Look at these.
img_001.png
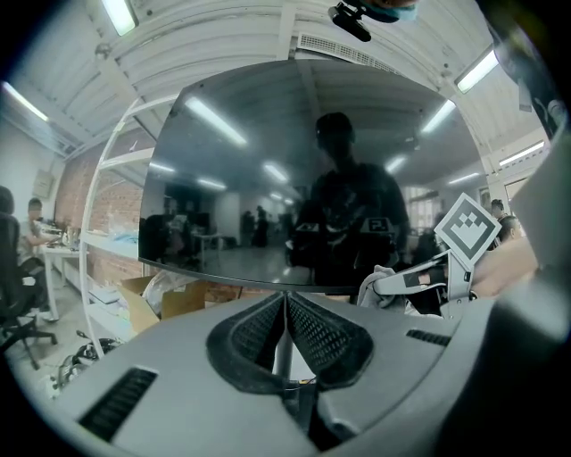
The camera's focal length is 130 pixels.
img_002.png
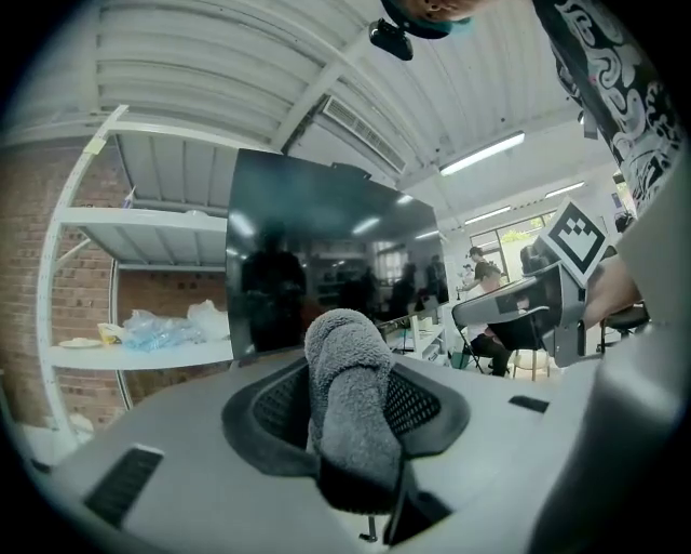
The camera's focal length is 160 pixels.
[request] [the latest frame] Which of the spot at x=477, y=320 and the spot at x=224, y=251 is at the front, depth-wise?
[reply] The spot at x=477, y=320, by the look of it.
